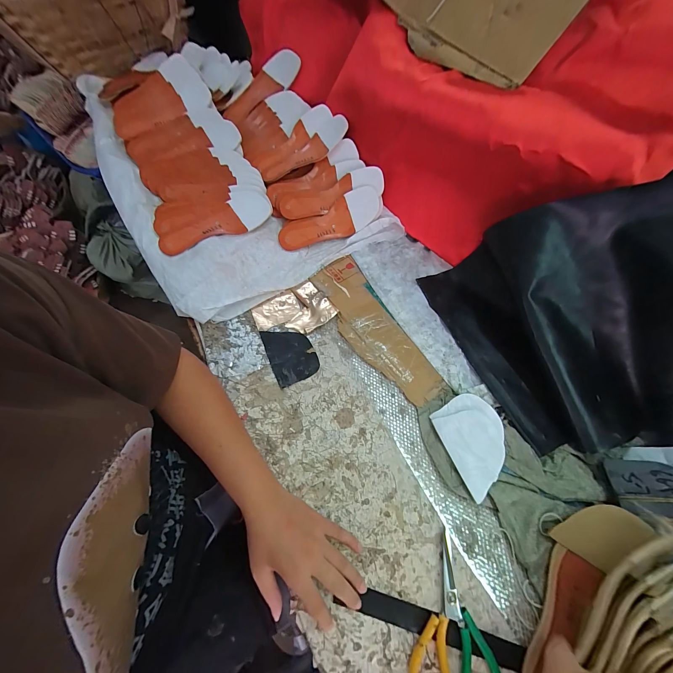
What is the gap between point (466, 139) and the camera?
49.0cm

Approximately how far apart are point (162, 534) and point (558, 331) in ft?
2.089

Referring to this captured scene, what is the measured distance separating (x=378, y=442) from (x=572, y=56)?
0.704 meters

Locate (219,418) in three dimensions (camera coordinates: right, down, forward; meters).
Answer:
(-0.155, 0.108, 0.377)

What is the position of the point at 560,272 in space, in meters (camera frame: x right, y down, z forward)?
(0.357, -0.102, 0.453)

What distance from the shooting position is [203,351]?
0.494m

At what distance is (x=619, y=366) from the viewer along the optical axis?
46.3 cm

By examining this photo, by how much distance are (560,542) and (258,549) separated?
15.87 inches

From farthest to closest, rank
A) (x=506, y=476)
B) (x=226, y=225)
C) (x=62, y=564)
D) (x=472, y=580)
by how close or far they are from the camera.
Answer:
(x=226, y=225) > (x=506, y=476) > (x=472, y=580) > (x=62, y=564)

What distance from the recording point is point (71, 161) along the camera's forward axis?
3.154 feet

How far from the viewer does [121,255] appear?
1.072 metres

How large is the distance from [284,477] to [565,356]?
0.467 metres

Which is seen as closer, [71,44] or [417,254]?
[417,254]

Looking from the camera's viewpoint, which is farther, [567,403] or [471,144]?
[471,144]

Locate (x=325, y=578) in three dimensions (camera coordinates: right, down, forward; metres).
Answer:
(-0.013, 0.283, 0.333)

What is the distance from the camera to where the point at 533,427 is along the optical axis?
45.3 cm

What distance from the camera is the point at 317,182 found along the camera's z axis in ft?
2.132

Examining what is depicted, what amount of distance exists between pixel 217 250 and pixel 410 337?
0.419 m

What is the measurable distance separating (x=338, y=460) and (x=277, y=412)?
12.0cm

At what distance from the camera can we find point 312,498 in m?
0.403

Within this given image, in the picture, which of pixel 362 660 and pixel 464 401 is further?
pixel 464 401

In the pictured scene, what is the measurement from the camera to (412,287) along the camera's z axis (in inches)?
22.93

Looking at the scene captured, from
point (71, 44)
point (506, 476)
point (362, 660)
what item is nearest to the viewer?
point (362, 660)
